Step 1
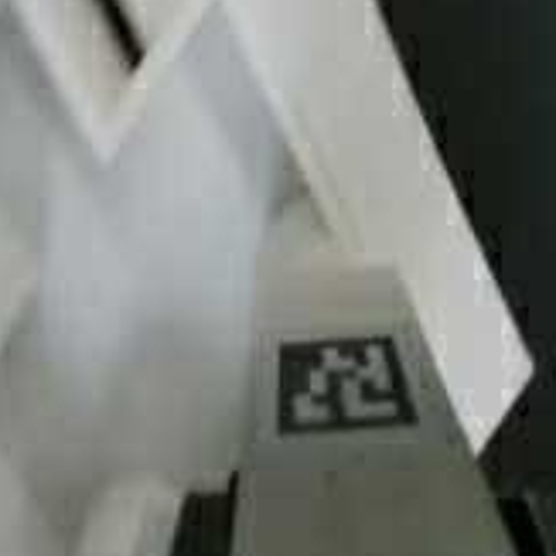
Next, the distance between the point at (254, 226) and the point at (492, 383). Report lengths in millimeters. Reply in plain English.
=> That's roughly 66 mm.
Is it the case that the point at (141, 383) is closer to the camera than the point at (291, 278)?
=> Nope
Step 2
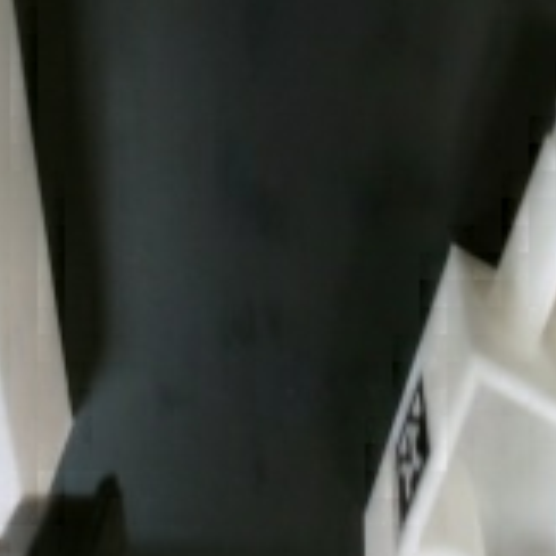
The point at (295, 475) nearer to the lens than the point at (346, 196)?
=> Nope
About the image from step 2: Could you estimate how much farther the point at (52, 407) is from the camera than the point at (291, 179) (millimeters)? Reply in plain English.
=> It's 26 mm deeper.
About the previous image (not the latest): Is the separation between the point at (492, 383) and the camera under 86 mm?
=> Nope
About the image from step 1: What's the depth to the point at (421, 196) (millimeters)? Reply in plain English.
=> Roughly 119 mm.
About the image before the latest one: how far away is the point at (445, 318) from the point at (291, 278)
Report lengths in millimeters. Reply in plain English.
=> approx 44 mm
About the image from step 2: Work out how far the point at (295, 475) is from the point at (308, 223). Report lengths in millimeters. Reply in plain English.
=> Just about 60 mm.
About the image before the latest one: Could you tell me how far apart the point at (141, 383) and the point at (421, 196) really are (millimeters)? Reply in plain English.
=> Best guess: 85 mm.
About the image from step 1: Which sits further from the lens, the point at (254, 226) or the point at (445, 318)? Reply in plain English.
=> I'd go with the point at (254, 226).
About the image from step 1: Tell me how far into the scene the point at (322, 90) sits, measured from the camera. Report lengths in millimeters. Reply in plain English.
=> The camera is 115 mm from the point at (322, 90).
